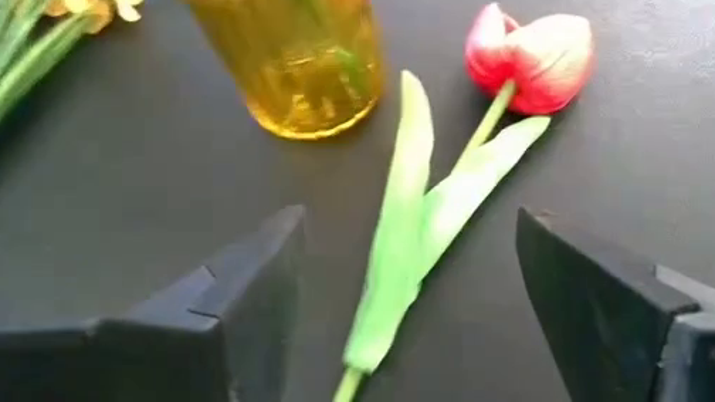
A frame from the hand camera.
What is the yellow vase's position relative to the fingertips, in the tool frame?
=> Left by 1.6 in, then up by 1.7 in, then forward by 2.0 in.
